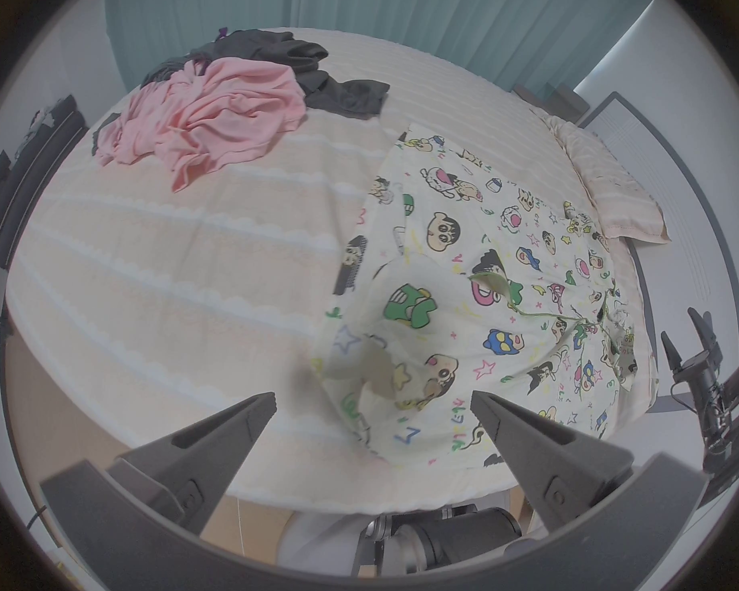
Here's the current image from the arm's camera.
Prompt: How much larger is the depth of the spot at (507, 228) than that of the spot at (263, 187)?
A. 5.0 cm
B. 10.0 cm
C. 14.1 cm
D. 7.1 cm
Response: A. 5.0 cm

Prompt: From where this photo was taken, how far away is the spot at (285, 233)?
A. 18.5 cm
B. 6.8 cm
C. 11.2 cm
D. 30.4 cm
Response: A. 18.5 cm

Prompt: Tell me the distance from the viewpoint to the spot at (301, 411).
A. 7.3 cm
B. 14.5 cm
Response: B. 14.5 cm

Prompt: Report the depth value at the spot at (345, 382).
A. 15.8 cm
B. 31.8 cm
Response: A. 15.8 cm

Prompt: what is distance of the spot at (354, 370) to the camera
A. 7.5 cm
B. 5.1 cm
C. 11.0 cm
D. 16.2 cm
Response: D. 16.2 cm

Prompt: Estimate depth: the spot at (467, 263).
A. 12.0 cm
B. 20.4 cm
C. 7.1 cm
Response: B. 20.4 cm

